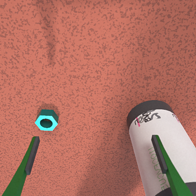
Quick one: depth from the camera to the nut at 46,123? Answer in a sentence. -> The nut at 46,123 is at a depth of 19.5cm.
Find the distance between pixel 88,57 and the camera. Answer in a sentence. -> The picture puts pixel 88,57 at a depth of 16.1cm.
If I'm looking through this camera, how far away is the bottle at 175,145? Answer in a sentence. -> The range from the camera to the bottle at 175,145 is 14.4cm.
